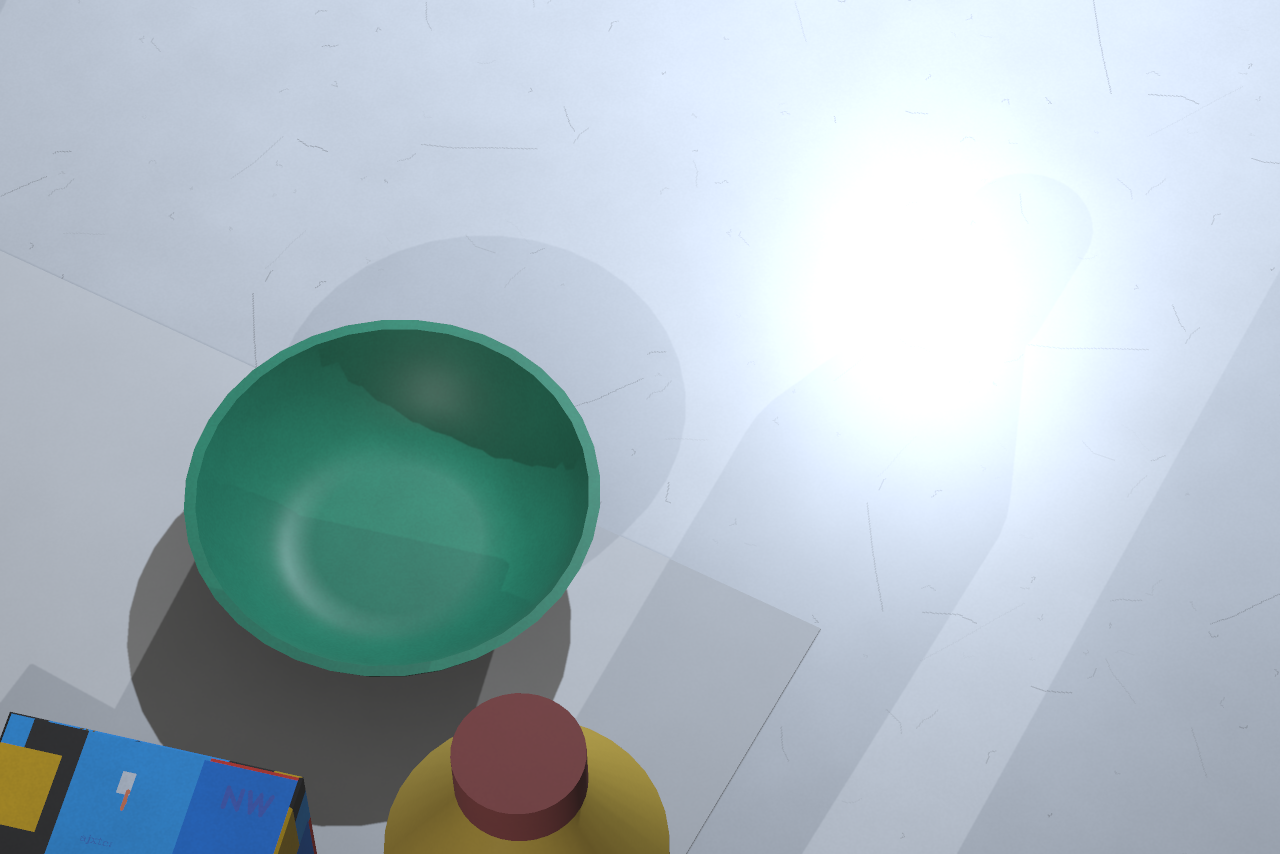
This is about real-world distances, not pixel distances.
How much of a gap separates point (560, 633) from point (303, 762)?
0.247 ft

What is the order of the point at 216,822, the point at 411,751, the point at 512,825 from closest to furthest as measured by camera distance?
the point at 512,825 < the point at 216,822 < the point at 411,751

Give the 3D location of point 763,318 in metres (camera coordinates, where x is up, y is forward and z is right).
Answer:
(0.029, 1.205, 0.034)

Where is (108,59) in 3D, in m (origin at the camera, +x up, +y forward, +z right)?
(0.104, 1.255, -0.150)

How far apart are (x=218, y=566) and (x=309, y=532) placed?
0.035 meters

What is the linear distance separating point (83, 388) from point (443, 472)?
103 millimetres

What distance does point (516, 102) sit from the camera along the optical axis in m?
1.245

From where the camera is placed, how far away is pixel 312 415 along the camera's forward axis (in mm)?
1175

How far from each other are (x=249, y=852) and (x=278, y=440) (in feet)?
0.517

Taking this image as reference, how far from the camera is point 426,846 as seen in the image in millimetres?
995

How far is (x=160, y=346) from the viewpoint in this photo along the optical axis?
120.3 cm

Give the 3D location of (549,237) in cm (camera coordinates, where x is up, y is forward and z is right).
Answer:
(5.2, 122.0, -2.5)

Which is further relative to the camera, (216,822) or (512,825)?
(216,822)

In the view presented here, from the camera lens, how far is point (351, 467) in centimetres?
117.7

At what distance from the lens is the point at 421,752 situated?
3.726ft

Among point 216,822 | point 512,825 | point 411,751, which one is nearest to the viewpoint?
point 512,825

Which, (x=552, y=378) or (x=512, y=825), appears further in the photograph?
(x=552, y=378)

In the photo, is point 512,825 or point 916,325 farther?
point 916,325

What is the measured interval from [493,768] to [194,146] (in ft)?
1.055

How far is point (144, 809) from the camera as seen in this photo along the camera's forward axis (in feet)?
3.456

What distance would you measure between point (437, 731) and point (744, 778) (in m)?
0.080

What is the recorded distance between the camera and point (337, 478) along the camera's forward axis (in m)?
1.175

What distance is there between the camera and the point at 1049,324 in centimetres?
120.2
